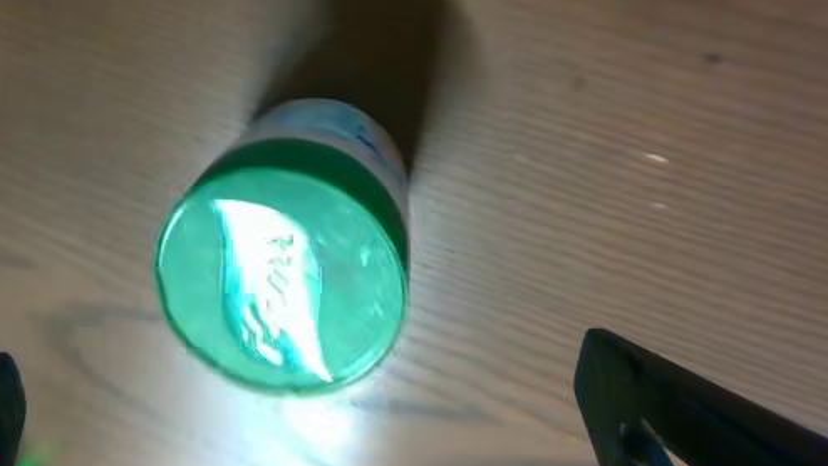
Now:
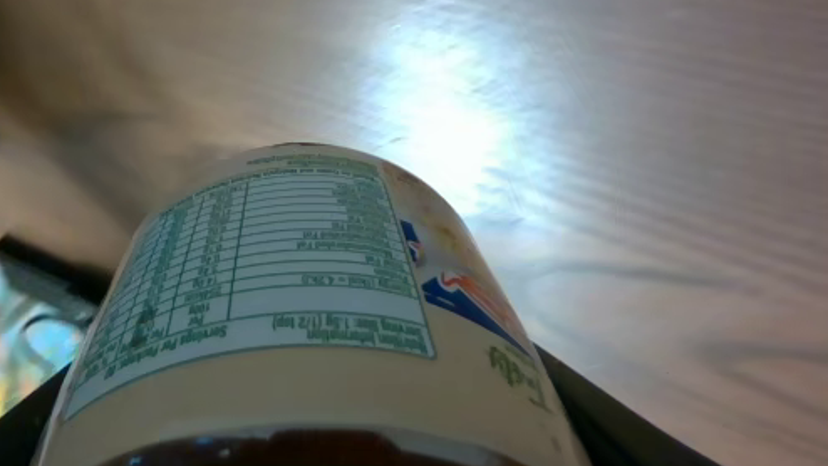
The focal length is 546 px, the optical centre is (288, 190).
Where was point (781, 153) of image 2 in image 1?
[730, 349]
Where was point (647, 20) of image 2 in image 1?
[623, 212]
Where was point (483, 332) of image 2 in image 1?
on the gripper
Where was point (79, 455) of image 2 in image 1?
on the gripper
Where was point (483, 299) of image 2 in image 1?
on the gripper
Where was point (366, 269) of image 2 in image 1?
moved
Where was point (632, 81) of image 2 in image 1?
[603, 269]
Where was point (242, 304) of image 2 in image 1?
moved
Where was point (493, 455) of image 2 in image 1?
on the gripper
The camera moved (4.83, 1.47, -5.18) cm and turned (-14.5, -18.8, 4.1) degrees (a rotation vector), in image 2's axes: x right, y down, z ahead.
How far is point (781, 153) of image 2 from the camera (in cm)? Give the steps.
In image 1: (730, 349)
Lens distortion: small
With the camera's turn undone = (730, 349) rotated by (14.5, 18.8, -4.1) degrees = (1129, 191)
Parallax in x = 1129 − 781 = 348 px
Pixels from centre = 1129 − 288 = 841 px
Depth = (focal length × move right − pixels from centre × move ahead) / parallax = (546 × 4.83 − 841 × (-5.18)) / 348 = (2637.18 − (-4356.38)) / 348 = 6993.56 / 348 = 20.1 cm
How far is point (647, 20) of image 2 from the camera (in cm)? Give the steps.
In image 1: (623, 212)
Lens distortion: small
With the camera's turn undone = (623, 212) rotated by (14.5, 18.8, -4.1) degrees = (962, 12)
Parallax in x = 962 − 647 = 315 px
Pixels from centre = 962 − 288 = 674 px
Depth = (focal length × move right − pixels from centre × move ahead) / parallax = (546 × 4.83 − 674 × (-5.18)) / 315 = (2637.18 − (-3491.32)) / 315 = 6128.5 / 315 = 19.5 cm
